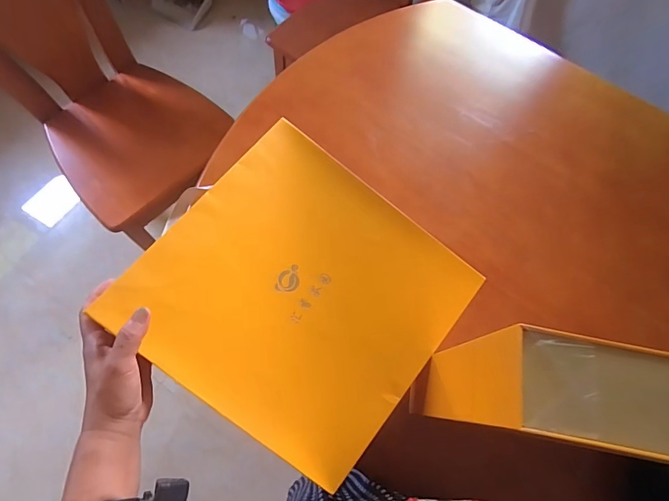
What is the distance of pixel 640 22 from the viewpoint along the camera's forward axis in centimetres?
84.8

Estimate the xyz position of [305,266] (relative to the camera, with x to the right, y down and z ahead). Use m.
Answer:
(-0.034, 0.020, 0.454)

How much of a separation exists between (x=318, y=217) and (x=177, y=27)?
153.7 centimetres

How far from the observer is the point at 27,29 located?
951 millimetres

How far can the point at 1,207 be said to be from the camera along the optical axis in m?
1.481

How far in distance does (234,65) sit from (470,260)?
1.519m

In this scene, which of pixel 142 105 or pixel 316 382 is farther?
pixel 142 105

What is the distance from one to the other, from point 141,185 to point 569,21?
3.761ft

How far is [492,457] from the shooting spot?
0.579 m

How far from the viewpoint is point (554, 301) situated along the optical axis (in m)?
0.549

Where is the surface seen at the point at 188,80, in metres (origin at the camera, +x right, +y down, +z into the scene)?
(-0.623, -0.724, 1.660)

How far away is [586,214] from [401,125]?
312 mm

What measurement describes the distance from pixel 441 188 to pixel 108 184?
844 millimetres

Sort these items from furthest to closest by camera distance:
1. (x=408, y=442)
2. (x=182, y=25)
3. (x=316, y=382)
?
(x=182, y=25)
(x=408, y=442)
(x=316, y=382)

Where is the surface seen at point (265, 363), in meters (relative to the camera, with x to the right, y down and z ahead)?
(-0.077, 0.126, 0.426)

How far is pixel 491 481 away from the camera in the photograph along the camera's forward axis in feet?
1.883

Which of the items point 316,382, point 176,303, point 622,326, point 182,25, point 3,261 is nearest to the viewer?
point 176,303

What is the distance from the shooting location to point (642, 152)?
571mm

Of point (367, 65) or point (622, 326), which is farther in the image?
point (367, 65)

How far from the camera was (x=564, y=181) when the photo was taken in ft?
1.970

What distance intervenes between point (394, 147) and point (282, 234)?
0.283 meters

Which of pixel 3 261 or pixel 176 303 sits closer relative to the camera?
pixel 176 303

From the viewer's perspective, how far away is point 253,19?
159.8 centimetres
